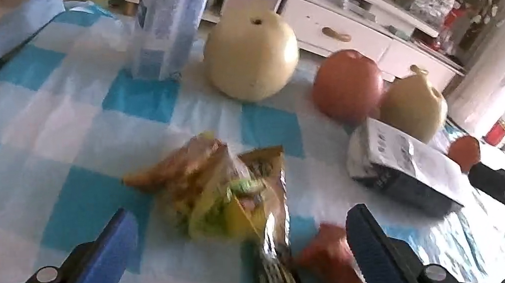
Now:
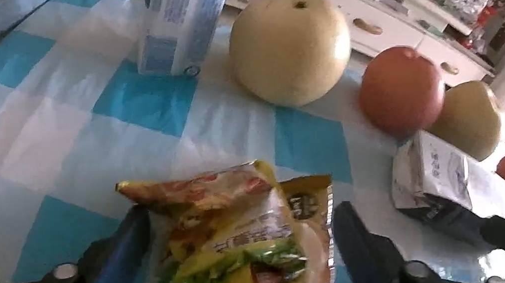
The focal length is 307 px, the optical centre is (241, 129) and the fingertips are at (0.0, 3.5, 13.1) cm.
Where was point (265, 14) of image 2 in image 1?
[230, 29]
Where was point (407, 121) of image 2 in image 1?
[353, 109]
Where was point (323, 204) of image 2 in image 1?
[277, 167]
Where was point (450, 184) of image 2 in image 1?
[394, 157]
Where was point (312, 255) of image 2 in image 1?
[271, 204]
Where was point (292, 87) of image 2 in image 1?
[252, 86]
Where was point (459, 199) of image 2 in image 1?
[402, 169]
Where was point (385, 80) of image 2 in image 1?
[331, 77]
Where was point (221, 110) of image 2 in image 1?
[199, 105]
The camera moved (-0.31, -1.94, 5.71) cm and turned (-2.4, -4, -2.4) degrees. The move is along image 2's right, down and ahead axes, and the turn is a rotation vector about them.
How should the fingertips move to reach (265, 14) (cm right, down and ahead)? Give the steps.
Same point in image 1: (230, 29)
Lens distortion: small
Corrected for the turn = (230, 29) rotated by (2.4, 4, 2.4) degrees = (256, 15)
Parallax in x = 256 - 265 = -9 px, too small to triangulate
Estimated depth ≈ 17.8 cm
Right of the camera ≈ 1.5 cm
Down from the camera ≈ -7.1 cm
From the fingertips = (right, down, depth) - fingertips = (1.5, -7.1, 17.8) - (0.0, 3.5, 13.1) = (1.5, -10.6, 4.7) cm
Is that point where the fingertips would close? no
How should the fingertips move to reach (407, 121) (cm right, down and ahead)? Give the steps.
Same point in image 1: (353, 109)
Lens distortion: too large to triangulate
Estimated depth ≈ 21.5 cm
Right of the camera ≈ 13.1 cm
Down from the camera ≈ -0.6 cm
From the fingertips = (right, down, depth) - fingertips = (13.1, -0.6, 21.5) - (0.0, 3.5, 13.1) = (13.1, -4.1, 8.4) cm
Is that point where the fingertips would close? no
